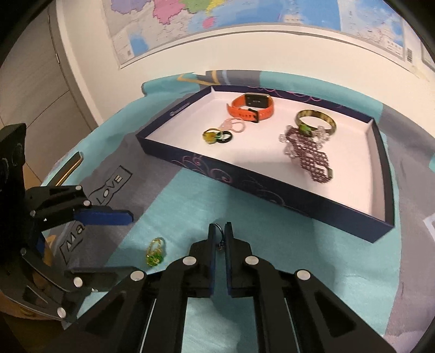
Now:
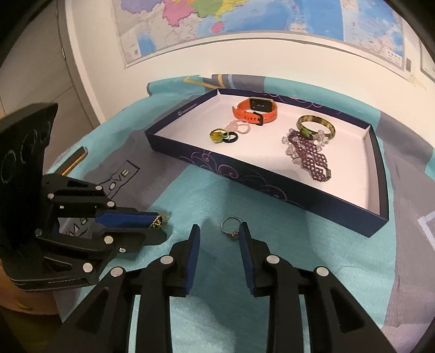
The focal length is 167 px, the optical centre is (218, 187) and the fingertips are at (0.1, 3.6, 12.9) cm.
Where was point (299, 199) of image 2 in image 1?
[297, 204]
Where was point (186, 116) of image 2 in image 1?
[179, 116]
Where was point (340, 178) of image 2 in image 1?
[342, 178]
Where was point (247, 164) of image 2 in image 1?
[239, 168]
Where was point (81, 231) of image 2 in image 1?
[77, 241]
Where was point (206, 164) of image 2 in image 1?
[198, 168]
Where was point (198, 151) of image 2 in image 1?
[188, 154]
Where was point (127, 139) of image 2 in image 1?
[121, 143]
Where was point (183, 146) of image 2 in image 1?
[173, 149]
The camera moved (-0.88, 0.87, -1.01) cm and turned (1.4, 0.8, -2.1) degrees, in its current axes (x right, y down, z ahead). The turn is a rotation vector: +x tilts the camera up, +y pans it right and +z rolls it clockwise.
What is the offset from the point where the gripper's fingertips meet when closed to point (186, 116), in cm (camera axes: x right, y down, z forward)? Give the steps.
Match in image 1: (179, 116)
Lens distortion: small
With the camera's turn undone = (179, 116) rotated by (-1.4, -0.8, 2.1) degrees = (179, 119)
Shift in x = 179 − 186 = -7 px, too small to triangulate
Depth by eye ≈ 26.3 cm
Right of the camera ≈ -5.5 cm
Down from the camera ≈ -12.3 cm
Offset = (right, down, depth) − fingertips = (-5.5, -12.3, 26.3) − (0.1, 3.6, 12.9) = (-5.6, -15.9, 13.4) cm
If I closed now, would that point be between the fingertips? no
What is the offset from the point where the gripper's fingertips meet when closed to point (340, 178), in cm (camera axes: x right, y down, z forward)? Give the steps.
Match in image 1: (342, 178)
Lens distortion: too large to triangulate
Depth by eye ≈ 14.9 cm
Right of the camera ≈ 13.5 cm
Down from the camera ≈ -1.0 cm
Offset = (right, down, depth) − fingertips = (13.5, -1.0, 14.9) − (0.1, 3.6, 12.9) = (13.4, -4.6, 2.0) cm
If I closed now, would that point be between the fingertips? no
